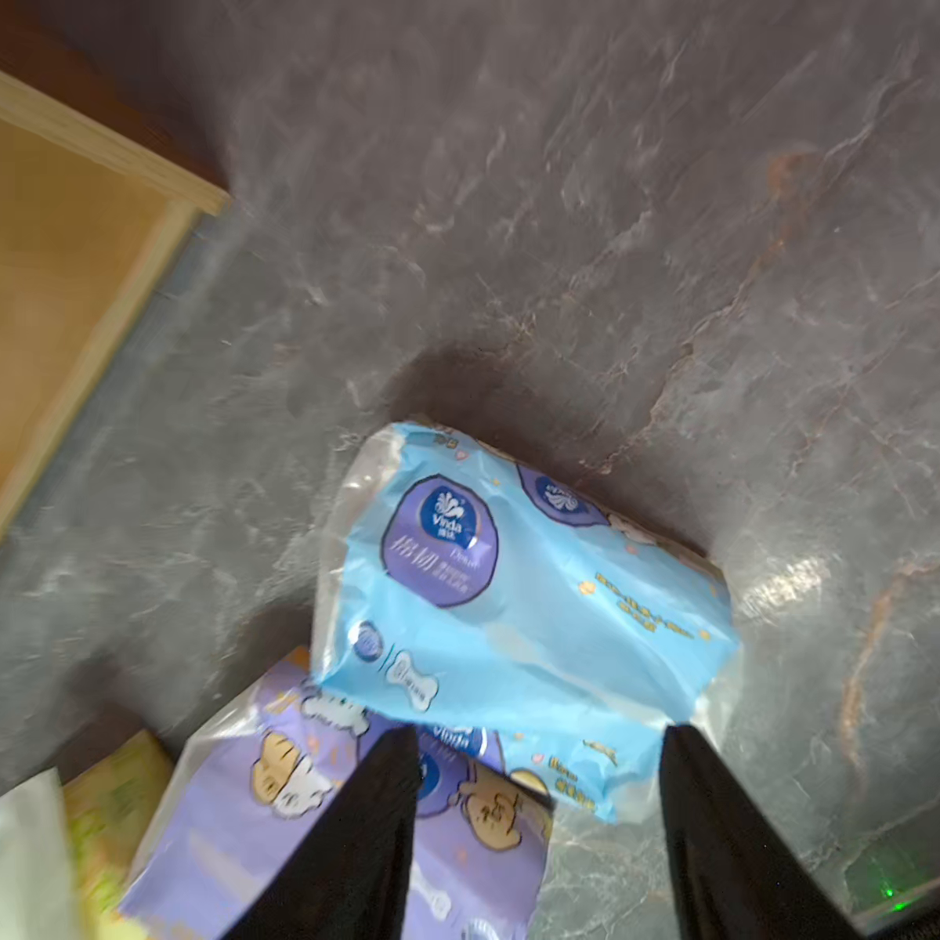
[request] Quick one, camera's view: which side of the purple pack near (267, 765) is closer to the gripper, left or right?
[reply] Right
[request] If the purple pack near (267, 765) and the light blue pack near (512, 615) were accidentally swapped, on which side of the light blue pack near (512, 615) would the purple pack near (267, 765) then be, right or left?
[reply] Right
